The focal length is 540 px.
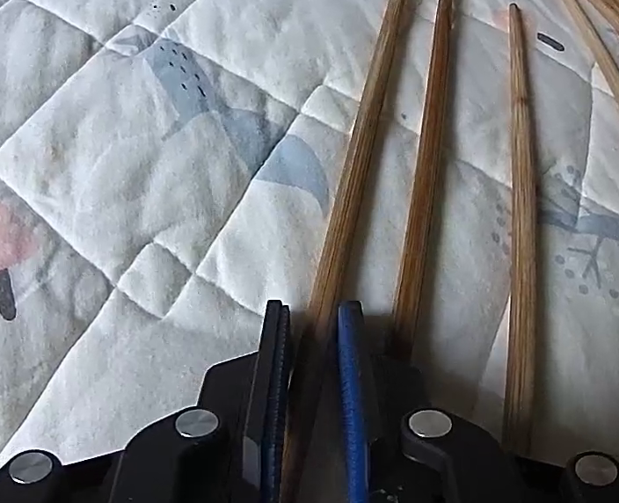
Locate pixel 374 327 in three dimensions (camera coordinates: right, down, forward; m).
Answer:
(0.016, 0.019, 0.134)

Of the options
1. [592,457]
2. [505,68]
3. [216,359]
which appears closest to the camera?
[592,457]

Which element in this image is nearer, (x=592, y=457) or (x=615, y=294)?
(x=592, y=457)

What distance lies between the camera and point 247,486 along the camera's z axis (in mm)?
75

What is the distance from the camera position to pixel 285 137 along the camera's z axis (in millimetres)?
161

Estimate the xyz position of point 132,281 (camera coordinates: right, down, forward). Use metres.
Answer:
(-0.045, 0.008, 0.134)

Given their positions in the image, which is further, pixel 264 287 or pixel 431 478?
pixel 264 287

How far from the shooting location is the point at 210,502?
0.238 feet

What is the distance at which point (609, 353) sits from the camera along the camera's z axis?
134mm

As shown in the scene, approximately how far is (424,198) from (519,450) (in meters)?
0.074

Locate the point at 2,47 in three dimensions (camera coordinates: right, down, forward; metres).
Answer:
(-0.118, -0.073, 0.171)

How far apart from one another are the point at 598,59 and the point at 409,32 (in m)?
0.089

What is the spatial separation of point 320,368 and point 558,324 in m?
0.067

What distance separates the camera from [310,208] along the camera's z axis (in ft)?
0.491

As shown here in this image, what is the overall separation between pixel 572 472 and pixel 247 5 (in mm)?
188

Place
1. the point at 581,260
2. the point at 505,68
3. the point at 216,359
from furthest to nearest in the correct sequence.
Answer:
the point at 505,68
the point at 581,260
the point at 216,359

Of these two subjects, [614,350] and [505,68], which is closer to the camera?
[614,350]

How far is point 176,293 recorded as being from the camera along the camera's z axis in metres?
0.134

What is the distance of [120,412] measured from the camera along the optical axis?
4.60 inches

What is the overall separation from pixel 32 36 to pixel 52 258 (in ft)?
0.326

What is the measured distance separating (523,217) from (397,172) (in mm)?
40

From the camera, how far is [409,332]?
13.3cm

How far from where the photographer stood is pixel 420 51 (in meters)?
0.189
